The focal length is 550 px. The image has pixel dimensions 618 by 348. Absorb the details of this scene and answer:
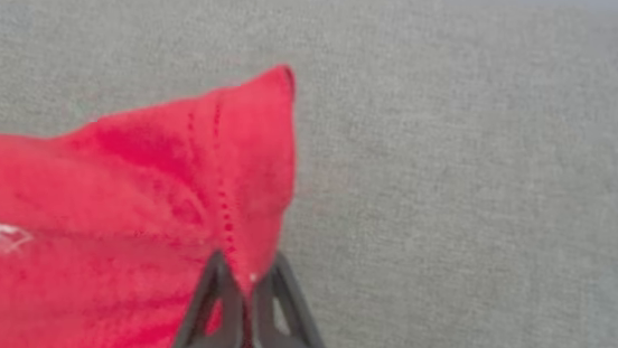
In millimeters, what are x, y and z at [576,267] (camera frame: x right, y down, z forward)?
(118, 42, 256)

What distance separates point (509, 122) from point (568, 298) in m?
0.091

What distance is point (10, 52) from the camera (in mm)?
298

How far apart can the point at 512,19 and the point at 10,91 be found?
28.0 centimetres

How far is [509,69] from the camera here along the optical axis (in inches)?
12.24

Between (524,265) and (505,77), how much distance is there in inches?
4.16

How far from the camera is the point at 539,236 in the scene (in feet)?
0.860

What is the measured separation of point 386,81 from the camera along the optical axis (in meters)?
0.301

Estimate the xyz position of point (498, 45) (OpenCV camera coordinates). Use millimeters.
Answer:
(102, -69, 321)

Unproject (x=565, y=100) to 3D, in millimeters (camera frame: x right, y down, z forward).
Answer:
(130, -37, 302)

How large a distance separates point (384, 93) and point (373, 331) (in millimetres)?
126

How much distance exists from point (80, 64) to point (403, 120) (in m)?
0.176

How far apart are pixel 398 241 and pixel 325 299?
0.044m

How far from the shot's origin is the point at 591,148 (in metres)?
0.288

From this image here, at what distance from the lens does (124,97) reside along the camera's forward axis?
0.285 m

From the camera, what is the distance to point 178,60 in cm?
29.9

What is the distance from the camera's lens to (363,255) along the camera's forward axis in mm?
251

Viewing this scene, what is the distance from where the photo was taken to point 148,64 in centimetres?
29.8
